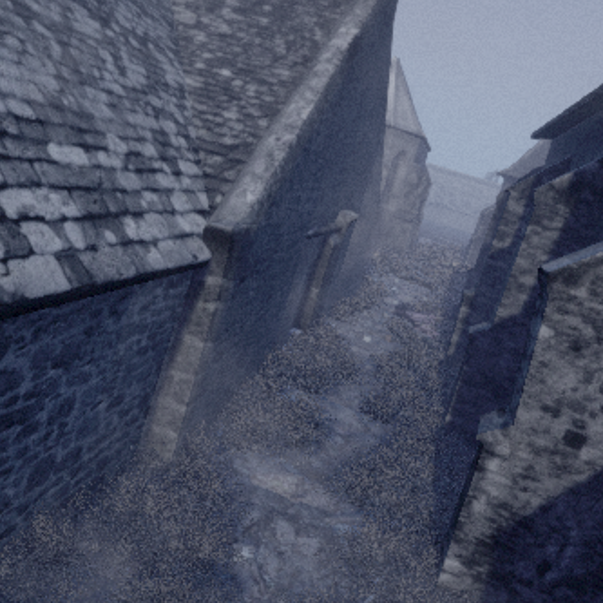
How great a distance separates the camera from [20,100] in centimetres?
544

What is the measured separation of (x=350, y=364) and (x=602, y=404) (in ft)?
24.9

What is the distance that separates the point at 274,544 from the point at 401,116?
3130 centimetres

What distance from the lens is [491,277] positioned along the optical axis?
46.5 ft

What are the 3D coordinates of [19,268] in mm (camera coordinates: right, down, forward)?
(-2015, -282, 4513)

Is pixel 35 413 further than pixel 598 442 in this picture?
No

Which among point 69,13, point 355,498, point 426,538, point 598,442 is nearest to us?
point 598,442

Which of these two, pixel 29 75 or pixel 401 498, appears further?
pixel 401 498

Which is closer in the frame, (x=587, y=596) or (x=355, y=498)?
(x=587, y=596)

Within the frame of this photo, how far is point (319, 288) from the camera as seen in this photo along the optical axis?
571 inches

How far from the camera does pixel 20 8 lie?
6.15 m

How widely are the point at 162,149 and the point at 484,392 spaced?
270 inches

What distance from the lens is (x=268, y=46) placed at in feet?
34.3

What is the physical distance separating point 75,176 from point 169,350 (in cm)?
282

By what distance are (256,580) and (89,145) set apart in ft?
15.7

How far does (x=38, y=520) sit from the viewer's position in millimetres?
6191

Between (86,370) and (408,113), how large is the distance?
32.7 meters

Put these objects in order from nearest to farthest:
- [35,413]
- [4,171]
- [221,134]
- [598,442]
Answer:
[4,171], [35,413], [598,442], [221,134]

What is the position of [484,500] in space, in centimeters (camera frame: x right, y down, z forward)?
(197, 206, 643)

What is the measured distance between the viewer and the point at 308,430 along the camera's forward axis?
31.7 ft

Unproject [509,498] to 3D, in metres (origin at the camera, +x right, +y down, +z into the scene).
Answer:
(2.23, 2.03, 6.35)

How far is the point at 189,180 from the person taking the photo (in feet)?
26.1

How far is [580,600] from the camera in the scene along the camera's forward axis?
6.28 meters
